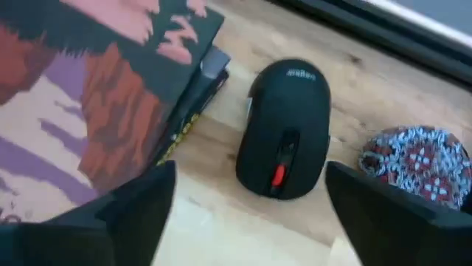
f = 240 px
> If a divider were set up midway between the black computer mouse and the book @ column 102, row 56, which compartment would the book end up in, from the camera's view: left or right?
Left.
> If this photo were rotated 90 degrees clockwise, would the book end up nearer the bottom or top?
Top.
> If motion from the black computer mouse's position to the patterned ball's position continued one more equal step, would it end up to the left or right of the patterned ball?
Right.
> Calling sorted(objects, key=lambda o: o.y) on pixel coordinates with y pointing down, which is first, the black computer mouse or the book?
The book.
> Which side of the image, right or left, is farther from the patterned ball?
Left.
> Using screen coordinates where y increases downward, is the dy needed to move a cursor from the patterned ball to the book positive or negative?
Negative.
